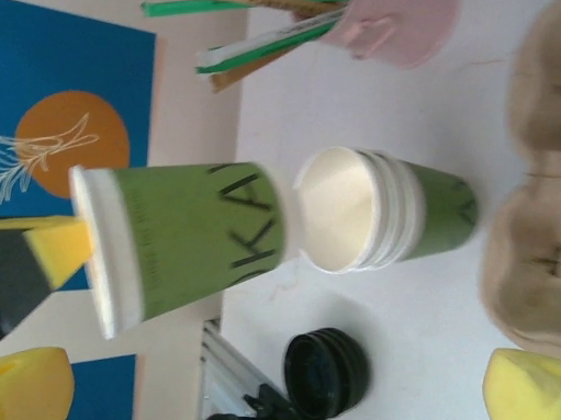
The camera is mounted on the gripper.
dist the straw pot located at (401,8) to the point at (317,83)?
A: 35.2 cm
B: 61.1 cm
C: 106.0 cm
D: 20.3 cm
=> D
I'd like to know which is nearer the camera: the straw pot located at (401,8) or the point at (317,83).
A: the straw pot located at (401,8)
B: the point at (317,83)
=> A
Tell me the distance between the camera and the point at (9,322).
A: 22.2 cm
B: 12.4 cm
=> A
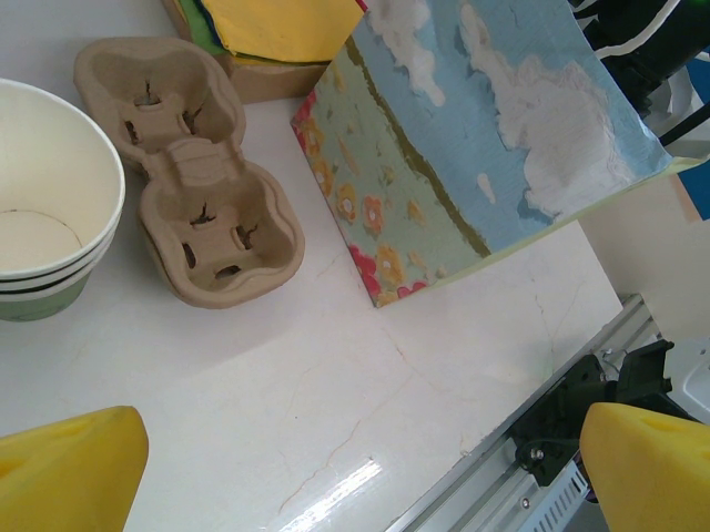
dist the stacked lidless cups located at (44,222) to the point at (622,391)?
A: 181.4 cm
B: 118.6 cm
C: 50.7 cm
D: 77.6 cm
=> C
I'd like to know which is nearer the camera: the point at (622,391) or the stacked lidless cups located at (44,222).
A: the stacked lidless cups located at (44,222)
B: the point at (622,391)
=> A
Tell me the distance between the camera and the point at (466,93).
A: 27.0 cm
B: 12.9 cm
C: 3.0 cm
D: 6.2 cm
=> A
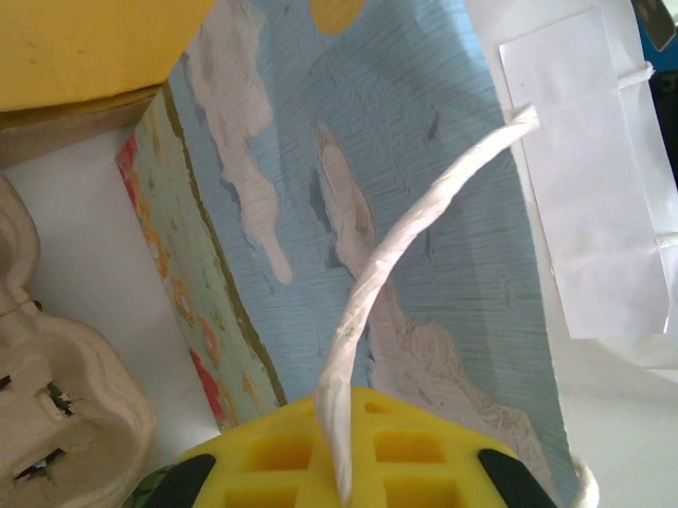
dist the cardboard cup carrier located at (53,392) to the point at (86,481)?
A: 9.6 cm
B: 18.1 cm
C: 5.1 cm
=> C
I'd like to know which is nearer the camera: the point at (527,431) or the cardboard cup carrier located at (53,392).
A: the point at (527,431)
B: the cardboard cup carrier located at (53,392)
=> A
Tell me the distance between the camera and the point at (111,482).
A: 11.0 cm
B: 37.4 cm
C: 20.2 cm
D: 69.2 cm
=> C
